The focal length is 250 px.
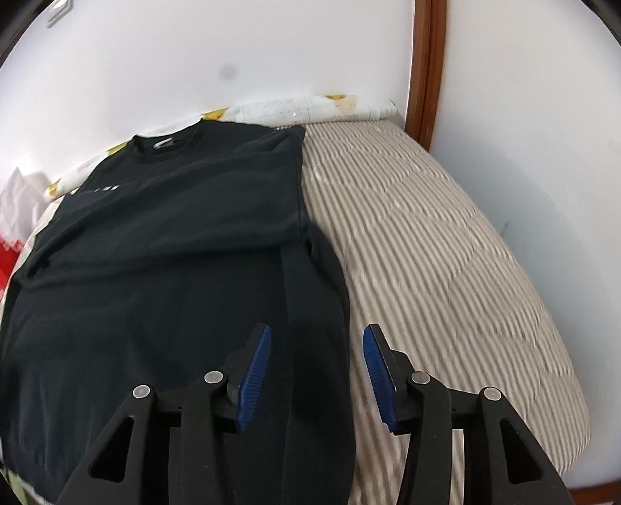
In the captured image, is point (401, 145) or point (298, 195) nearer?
point (298, 195)

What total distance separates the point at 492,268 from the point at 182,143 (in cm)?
51.0

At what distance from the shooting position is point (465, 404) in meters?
0.059

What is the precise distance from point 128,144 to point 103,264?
1.013ft

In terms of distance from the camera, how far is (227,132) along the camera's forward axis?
0.405 metres

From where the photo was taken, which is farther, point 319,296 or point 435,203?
point 435,203

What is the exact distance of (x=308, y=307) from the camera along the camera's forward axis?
0.577ft

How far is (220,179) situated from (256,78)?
257 mm

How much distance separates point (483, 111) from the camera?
1.029 feet

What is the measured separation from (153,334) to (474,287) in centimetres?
29.4

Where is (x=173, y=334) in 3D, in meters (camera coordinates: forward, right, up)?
(0.180, -0.115, -0.067)

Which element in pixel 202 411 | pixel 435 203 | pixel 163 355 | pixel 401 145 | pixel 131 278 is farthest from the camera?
pixel 401 145

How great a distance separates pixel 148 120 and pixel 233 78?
0.199 meters

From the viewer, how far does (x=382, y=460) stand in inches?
4.61

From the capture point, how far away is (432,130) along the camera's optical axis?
47.5 cm

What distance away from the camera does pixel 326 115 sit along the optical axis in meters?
0.437

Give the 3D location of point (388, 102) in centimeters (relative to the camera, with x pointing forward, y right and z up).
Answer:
(44.8, 16.2, 31.9)

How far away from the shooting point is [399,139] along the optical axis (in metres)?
0.394

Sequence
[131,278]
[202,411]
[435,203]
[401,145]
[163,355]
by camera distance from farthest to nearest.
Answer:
[401,145]
[435,203]
[131,278]
[163,355]
[202,411]

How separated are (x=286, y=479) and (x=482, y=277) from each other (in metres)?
0.235

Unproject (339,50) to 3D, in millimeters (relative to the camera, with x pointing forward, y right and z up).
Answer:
(372, 54, 396)

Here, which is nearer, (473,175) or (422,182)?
(422,182)

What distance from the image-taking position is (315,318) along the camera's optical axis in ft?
0.553
